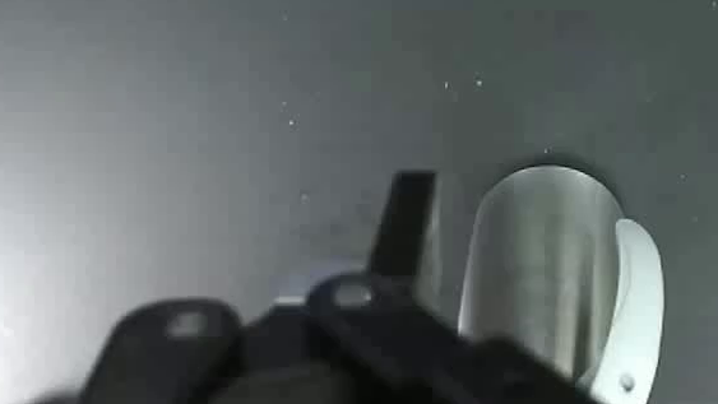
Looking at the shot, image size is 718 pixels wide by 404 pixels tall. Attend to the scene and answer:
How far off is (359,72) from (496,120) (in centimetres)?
8.8

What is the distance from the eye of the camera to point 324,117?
58.6cm

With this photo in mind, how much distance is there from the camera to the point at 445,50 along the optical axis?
1.796ft

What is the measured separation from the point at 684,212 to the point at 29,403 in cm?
49.4

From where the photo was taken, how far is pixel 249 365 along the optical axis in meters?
0.116

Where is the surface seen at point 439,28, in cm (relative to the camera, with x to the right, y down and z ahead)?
(4.7, -10.1, 54.2)

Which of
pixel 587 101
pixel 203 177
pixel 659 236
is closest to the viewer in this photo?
pixel 587 101

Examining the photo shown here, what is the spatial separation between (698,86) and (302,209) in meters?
0.263

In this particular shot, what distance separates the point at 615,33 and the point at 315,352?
0.448m

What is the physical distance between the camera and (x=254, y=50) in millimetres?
573

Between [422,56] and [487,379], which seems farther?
[422,56]

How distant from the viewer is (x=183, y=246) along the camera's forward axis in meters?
0.656

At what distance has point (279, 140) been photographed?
601mm

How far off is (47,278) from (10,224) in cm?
4.5

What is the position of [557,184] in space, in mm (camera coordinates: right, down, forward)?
(121, -10, 562)

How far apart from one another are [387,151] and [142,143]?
0.155 meters

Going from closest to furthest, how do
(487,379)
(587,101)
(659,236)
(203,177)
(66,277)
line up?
(487,379) → (587,101) → (659,236) → (203,177) → (66,277)

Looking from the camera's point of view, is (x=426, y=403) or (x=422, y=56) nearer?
(x=426, y=403)

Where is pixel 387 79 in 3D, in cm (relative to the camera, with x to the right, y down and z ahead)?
(1.7, -7.4, 56.5)

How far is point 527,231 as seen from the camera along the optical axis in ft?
1.781

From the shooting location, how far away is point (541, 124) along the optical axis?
0.559m

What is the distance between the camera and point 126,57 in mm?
593

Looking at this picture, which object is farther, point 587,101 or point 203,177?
point 203,177
